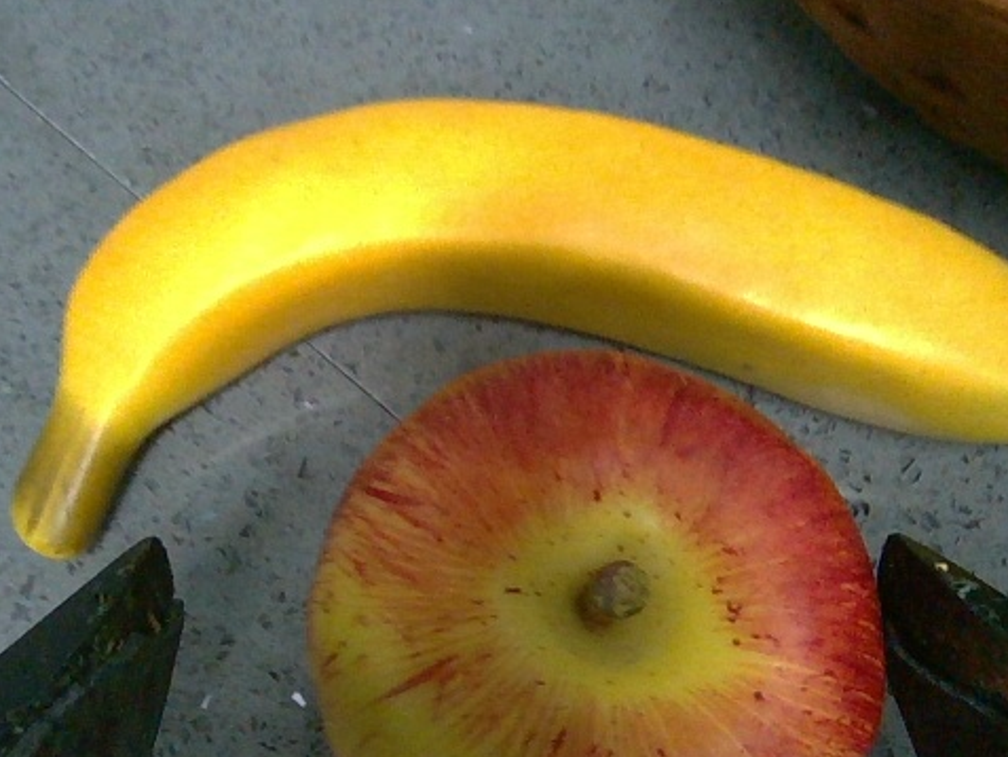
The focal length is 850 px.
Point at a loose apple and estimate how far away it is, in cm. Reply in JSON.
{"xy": [603, 616], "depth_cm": 9.0}
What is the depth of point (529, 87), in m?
0.21
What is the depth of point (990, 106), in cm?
15.5
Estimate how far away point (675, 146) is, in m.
0.15
